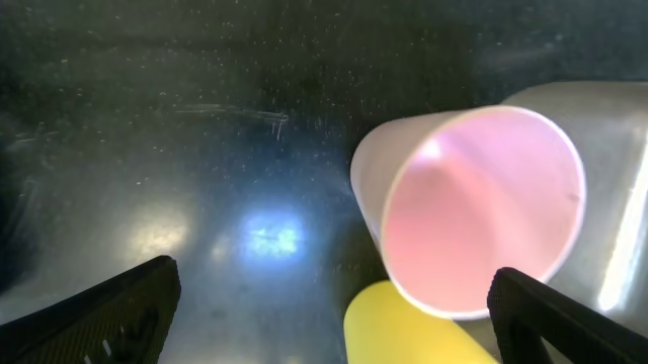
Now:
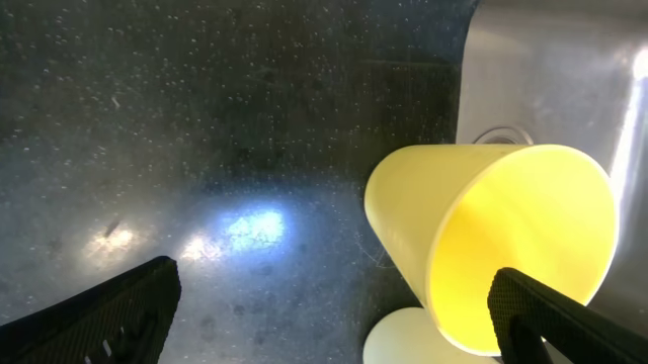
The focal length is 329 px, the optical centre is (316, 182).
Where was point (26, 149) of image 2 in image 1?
[67, 296]
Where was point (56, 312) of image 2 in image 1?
on the gripper
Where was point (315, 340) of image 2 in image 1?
out of view
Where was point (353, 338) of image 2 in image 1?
out of view
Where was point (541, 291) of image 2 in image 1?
on the gripper
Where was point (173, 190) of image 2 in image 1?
[180, 321]
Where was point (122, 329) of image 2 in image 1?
on the gripper
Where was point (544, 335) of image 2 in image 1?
on the gripper
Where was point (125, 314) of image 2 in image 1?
on the gripper
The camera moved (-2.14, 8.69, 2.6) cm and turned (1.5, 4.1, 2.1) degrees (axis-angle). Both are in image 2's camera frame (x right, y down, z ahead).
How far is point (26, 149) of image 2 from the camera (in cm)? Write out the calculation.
Match in image 1: (67, 296)
Lens distortion: small
Without the rotation = (67, 296) rotated by (-1.5, -4.1, -2.1) degrees = (30, 323)
Shift in y = 323 - 149 = 174 px
Pixels from centre = 323 - 182 = 141 px
Depth = (focal length * move down - pixels from centre * move ahead) / shift = (329 * 8.69 - 141 * 2.6) / 174 = (2859.01 - 366.6) / 174 = 2492.41 / 174 = 14.3 cm
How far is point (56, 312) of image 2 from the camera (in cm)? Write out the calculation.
Match in image 1: it moves with the camera, so can't triangulate
Depth ≈ 6.9 cm
